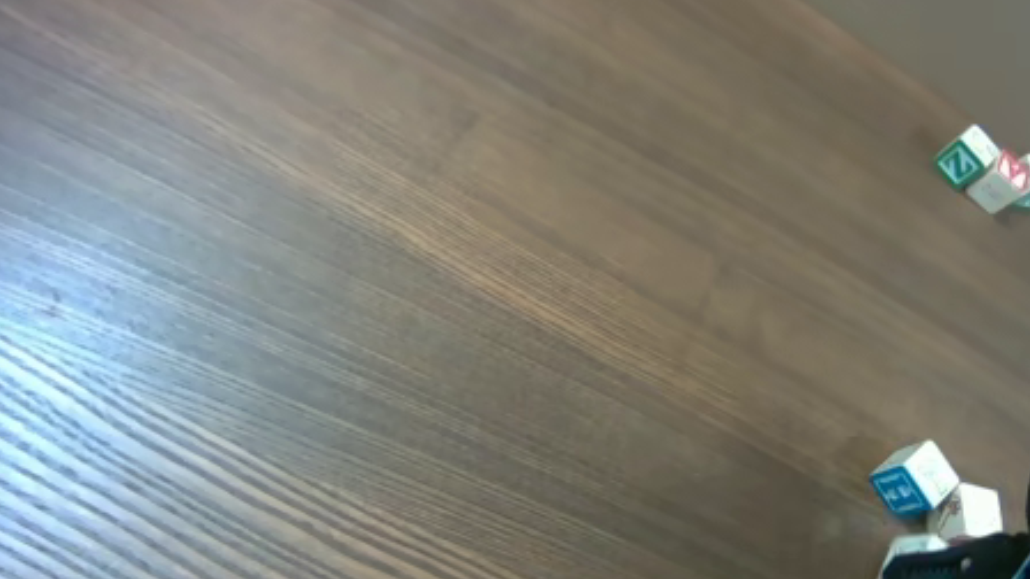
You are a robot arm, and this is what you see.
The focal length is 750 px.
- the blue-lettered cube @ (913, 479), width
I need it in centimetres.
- Something like 3.9 centimetres.
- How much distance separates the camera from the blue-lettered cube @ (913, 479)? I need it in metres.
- Roughly 0.404 metres.
